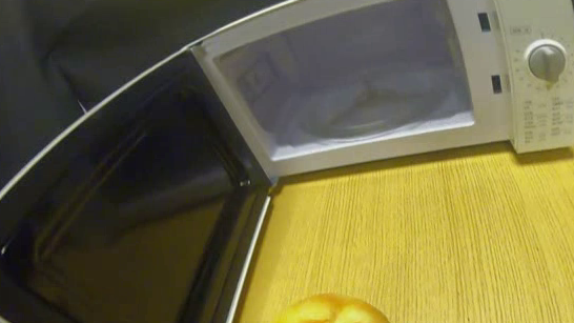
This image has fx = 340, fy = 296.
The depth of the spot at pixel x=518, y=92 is 26.3 cm.
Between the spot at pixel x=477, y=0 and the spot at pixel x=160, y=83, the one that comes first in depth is the spot at pixel x=477, y=0.
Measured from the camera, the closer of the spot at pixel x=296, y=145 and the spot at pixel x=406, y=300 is the spot at pixel x=406, y=300.
